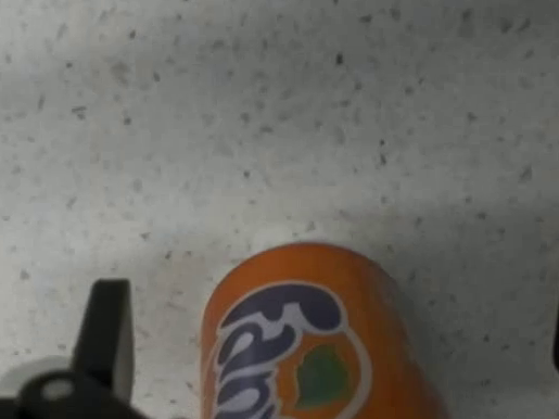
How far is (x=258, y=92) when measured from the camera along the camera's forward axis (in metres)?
0.194

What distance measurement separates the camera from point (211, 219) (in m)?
0.208

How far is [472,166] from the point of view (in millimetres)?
207

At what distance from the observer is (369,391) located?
0.538 ft

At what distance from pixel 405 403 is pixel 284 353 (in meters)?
0.027

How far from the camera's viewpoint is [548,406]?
0.243 m

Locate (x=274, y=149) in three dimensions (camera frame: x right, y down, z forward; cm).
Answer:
(-0.2, -1.5, 20.1)

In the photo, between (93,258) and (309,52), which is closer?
(309,52)

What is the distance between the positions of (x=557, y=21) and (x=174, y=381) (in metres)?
0.138

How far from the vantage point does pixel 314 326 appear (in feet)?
0.590

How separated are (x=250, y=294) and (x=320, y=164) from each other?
0.123ft

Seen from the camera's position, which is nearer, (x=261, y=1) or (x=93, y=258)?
(x=261, y=1)

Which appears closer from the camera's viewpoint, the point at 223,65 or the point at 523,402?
the point at 223,65

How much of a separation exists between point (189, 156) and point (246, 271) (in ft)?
0.111

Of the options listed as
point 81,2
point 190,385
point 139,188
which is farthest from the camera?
point 190,385

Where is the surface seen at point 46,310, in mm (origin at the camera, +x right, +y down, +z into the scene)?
(-66, 29, 217)

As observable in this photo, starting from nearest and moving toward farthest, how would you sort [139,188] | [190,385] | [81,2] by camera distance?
[81,2], [139,188], [190,385]

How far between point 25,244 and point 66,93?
4.4 cm

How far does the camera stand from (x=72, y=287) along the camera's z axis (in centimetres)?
21.4

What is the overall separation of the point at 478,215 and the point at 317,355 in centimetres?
6.7

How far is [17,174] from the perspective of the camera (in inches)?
7.82

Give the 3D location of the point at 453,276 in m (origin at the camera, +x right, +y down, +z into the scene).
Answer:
(0.046, 0.018, 0.221)

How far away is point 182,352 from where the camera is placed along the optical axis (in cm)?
22.6
